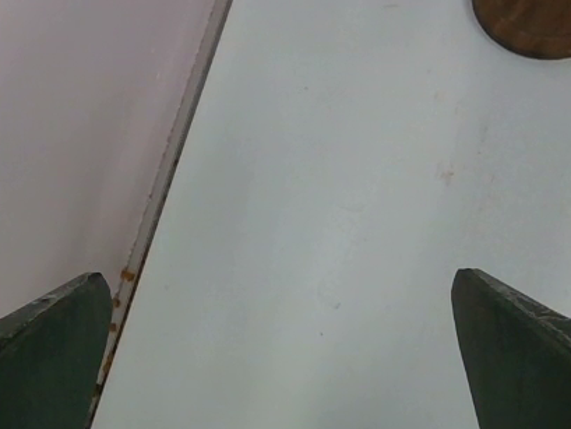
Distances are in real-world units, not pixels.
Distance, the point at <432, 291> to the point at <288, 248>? Roughly 0.086 meters in a straight line.
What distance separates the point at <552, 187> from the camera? About 0.300 meters from the camera.
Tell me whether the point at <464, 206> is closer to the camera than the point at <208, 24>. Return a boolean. True
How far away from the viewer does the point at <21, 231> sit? It's roughly 0.360 meters from the lens.
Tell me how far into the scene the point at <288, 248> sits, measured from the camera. The camera is 0.350 meters from the point at <288, 248>.
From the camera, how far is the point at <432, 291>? I'd estimate 0.313 meters.
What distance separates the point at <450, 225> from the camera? About 0.316 meters.
